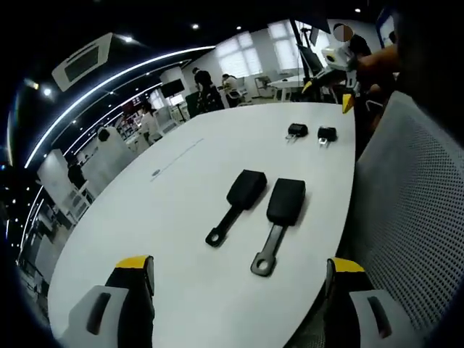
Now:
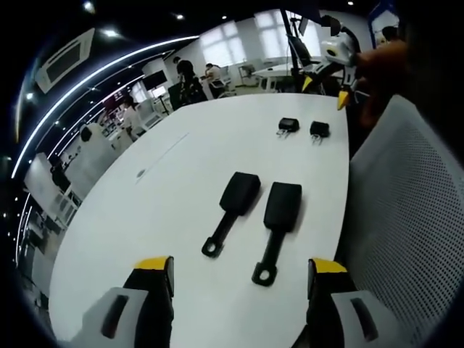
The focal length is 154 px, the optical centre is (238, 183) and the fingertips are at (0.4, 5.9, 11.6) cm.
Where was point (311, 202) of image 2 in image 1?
[315, 198]
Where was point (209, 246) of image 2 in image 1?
[213, 236]
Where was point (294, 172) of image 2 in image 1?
[300, 171]
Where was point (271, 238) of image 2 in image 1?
[273, 230]
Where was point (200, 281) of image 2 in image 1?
[201, 269]
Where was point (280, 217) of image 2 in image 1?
[283, 211]
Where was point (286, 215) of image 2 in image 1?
[289, 208]
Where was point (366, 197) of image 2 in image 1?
[370, 193]
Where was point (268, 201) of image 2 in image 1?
[272, 196]
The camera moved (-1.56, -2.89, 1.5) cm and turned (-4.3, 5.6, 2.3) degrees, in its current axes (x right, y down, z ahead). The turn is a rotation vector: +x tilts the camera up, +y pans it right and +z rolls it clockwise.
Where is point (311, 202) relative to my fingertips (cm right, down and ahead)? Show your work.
In image 1: (315, 198)
Lens distortion: small
Corrected for the turn = (315, 198) rotated by (4.3, -5.6, -2.3) degrees = (297, 183)
Shift in y = 183 - 202 = -19 px
Pixels from centre = 183 - 183 = 0 px
Depth = (focal length * move down - pixels from centre * move ahead) / shift = (154 * (-2.89) - 0 * 1.5) / (-19) = (-445.06 - 0) / (-19) = -445.06 / (-19) = 23.4 cm
Right of the camera: about 12.1 cm
Down from the camera: about 3.2 cm
From the fingertips = (right, down, depth) - fingertips = (12.1, 3.2, 23.4) - (0.4, 5.9, 11.6) = (11.7, -2.7, 11.8) cm
Is that point where the fingertips would close? no
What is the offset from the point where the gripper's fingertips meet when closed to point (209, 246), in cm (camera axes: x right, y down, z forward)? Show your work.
In image 1: (213, 236)
Lens distortion: too large to triangulate
Depth: about 22.7 cm
Right of the camera: about -4.6 cm
Down from the camera: about 10.1 cm
From the fingertips = (right, down, depth) - fingertips = (-4.6, 10.1, 22.7) - (0.4, 5.9, 11.6) = (-5.0, 4.2, 11.1) cm
Is that point where the fingertips would close? no
